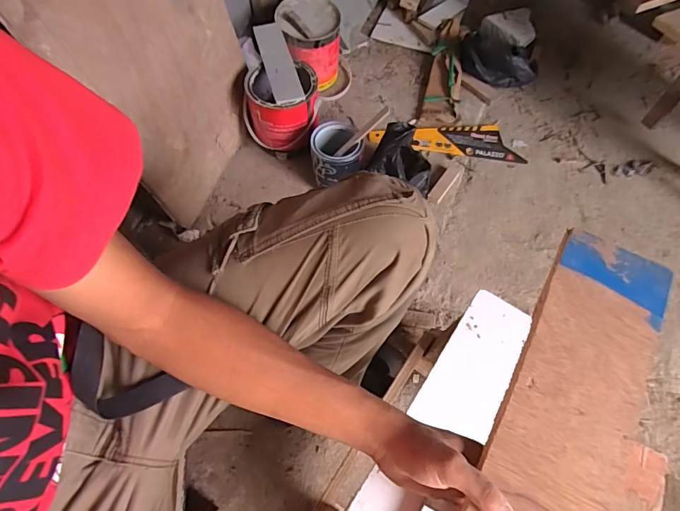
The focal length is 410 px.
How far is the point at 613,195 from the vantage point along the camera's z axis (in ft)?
3.050

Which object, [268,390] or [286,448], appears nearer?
[268,390]

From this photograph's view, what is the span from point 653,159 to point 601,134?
0.419ft

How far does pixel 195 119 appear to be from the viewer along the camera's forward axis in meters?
0.816

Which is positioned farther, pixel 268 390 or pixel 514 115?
pixel 514 115

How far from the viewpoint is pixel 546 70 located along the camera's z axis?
1108mm

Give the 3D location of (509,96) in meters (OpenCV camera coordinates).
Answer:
(0.435, -0.408, 1.067)

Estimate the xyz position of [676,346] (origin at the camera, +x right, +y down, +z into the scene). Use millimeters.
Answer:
(632, 170, 778)

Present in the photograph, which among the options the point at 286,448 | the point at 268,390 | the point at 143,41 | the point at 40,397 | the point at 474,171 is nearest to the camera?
the point at 40,397

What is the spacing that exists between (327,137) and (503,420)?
667 mm

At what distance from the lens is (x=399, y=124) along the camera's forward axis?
0.853m

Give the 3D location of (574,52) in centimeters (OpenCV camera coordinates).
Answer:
(63.8, -55.1, 112.9)

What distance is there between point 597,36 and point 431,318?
0.987 meters

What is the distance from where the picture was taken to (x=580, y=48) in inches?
44.67

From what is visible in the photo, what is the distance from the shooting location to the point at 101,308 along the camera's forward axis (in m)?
0.317

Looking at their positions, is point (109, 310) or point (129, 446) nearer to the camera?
point (109, 310)

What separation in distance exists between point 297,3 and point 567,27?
0.779 metres

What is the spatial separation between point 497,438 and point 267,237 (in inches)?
10.70

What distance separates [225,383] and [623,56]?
1338mm

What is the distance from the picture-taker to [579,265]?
423 millimetres

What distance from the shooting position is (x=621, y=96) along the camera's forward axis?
3.483 ft

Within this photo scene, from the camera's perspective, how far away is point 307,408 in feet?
1.229

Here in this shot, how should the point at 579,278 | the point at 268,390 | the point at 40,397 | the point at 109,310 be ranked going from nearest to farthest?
the point at 40,397 < the point at 109,310 < the point at 268,390 < the point at 579,278
